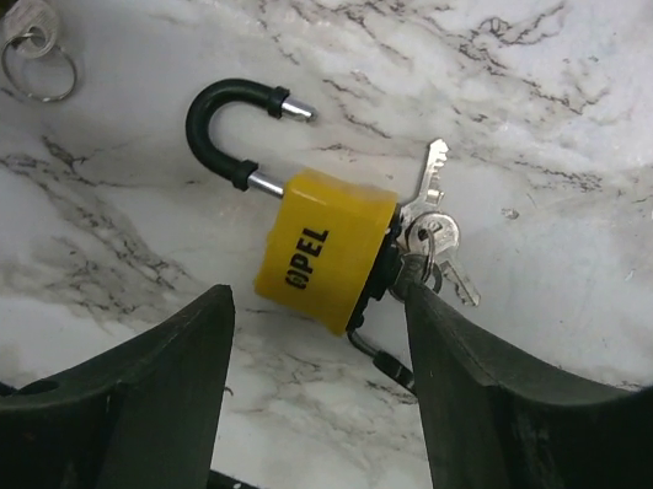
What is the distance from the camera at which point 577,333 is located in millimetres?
180

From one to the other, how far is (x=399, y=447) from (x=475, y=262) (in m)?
0.084

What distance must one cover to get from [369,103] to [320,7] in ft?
0.114

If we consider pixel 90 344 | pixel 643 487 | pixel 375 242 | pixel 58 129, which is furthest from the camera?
pixel 90 344

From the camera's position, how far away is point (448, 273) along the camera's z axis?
17.7 cm

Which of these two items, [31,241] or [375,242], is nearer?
[375,242]

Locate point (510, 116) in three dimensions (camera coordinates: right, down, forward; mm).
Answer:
(63, -44, 161)

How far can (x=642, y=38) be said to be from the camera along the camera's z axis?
0.152 metres

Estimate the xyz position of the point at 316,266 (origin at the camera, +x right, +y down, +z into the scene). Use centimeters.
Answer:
(-0.3, 0.7, 15.1)

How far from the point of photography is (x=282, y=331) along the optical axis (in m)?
0.188

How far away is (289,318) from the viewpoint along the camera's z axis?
18.6cm

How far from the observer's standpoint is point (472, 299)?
0.179 meters

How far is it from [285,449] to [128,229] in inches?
4.29

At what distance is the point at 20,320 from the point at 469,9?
20.3 cm

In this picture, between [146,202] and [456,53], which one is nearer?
[456,53]

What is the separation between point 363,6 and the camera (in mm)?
155

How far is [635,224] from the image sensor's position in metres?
0.168

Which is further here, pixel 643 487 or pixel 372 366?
pixel 372 366

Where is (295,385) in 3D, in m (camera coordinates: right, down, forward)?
(-0.012, 0.056, 0.194)

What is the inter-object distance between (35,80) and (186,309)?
10.7cm

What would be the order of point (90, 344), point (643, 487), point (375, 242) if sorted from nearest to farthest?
point (643, 487) < point (375, 242) < point (90, 344)

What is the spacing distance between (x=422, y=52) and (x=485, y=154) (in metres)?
0.041

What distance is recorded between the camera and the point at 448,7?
0.154 m
